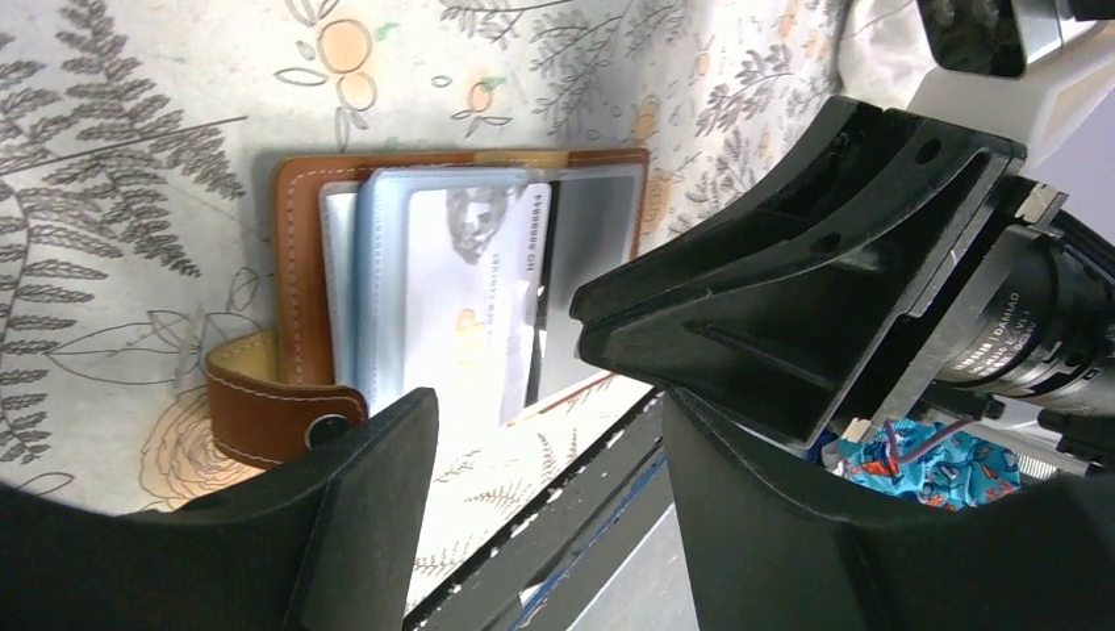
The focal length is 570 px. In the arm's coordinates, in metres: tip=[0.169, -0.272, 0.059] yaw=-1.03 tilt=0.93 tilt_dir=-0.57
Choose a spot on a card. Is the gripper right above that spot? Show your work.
Card: at (474, 226)
Going straight down, the gripper lands at: (454, 343)
Offset right in the image ≈ 0.010 m
Offset up in the image ≈ 0.035 m
Image right, in the arm's axes = (cos(yaw), sin(yaw)) = (cos(-1.03), sin(-1.03)) = (0.515, -0.857)
Image up, in the arm's axes = (-sin(yaw), cos(yaw)) = (0.857, 0.515)
Move = offset right · image right + offset up · image up = 0.010 · (0.515, -0.857) + 0.035 · (0.857, 0.515) = (0.035, 0.009) m
Goal = tip + move = (0.169, -0.272) + (0.035, 0.009) = (0.204, -0.263) m
Length of the move = √(0.035² + 0.009²) = 0.036 m
Lined up (within 0.02 m)? 0.036 ≥ 0.02, so no
